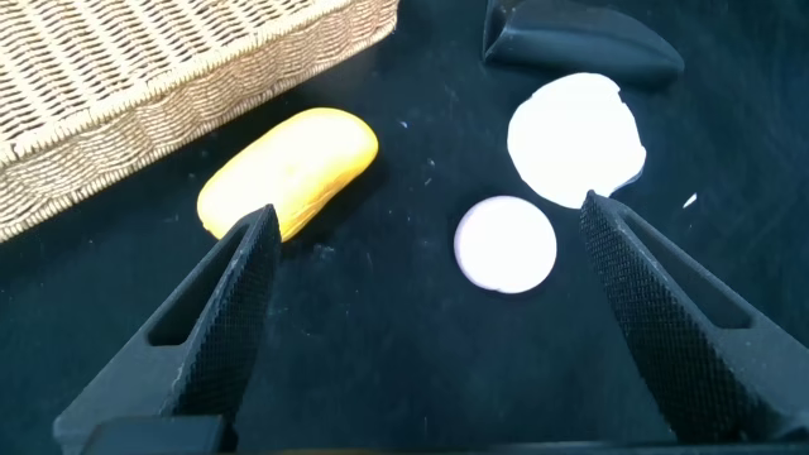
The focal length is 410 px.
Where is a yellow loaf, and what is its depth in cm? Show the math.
Position in the image: (296, 166)
Endpoints: (254, 142), (318, 210)
Span in the image = √((318 − 254)² + (210 − 142)²) = 93 px
Real span ≈ 5.6 cm
Depth = focal length × real span / span in the image = 410 × 5.6 / 93 = 24.7 cm
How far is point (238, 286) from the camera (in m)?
0.092
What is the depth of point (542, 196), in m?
0.328
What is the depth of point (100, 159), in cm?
23.7
